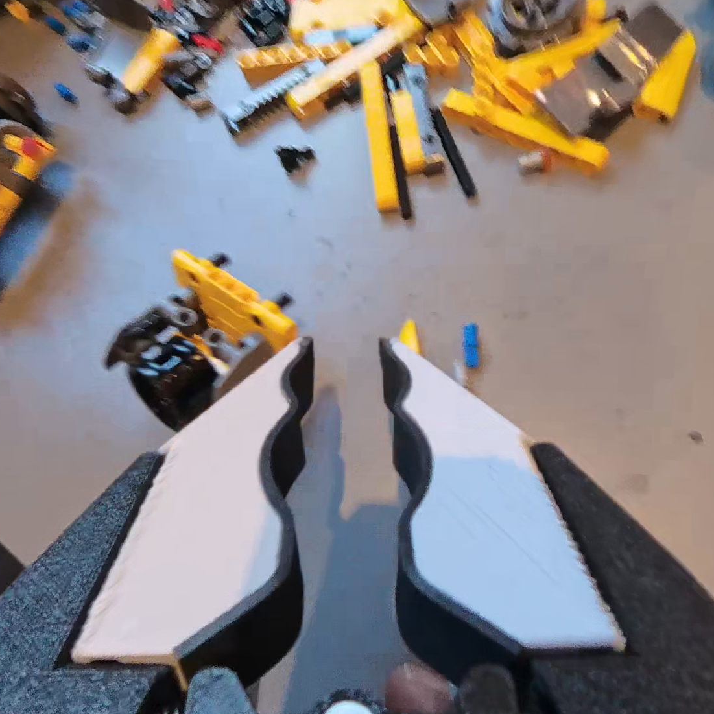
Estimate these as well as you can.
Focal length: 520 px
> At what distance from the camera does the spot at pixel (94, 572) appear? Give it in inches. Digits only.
2.7
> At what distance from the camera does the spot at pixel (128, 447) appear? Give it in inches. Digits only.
8.1
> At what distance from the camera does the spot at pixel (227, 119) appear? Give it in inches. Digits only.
9.9
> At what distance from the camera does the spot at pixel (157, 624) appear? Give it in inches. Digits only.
2.5
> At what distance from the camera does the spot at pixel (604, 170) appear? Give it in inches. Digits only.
8.4
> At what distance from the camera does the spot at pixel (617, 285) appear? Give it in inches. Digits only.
7.6
